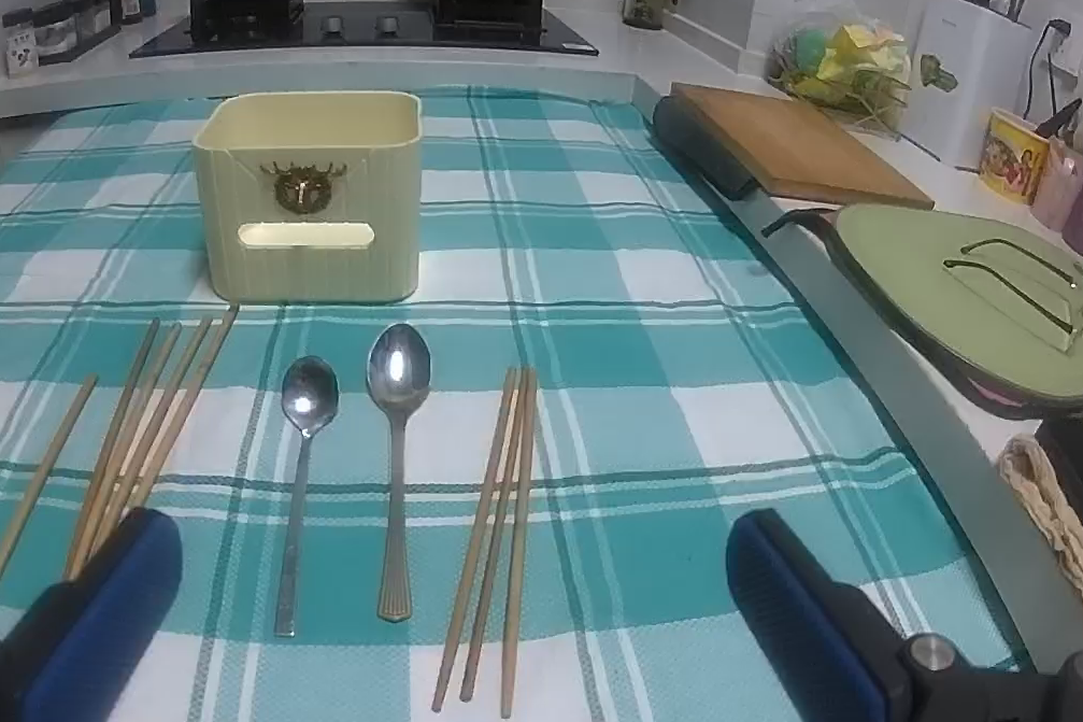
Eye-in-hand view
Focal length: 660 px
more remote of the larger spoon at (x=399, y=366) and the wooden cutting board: wooden cutting board
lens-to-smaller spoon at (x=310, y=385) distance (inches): 15.2
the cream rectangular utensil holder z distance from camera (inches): 16.8
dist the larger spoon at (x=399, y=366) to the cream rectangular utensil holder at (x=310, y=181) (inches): 5.4
